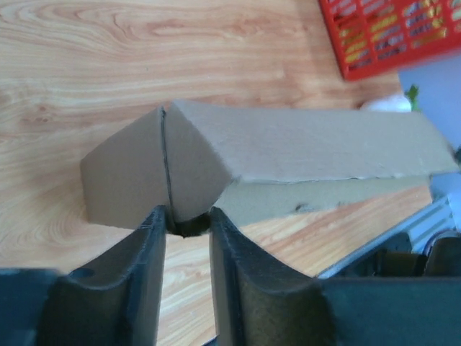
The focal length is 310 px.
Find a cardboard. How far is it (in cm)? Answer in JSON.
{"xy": [269, 163], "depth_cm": 14.9}
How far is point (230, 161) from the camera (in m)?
0.139
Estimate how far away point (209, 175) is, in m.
0.142
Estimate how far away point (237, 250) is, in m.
0.092
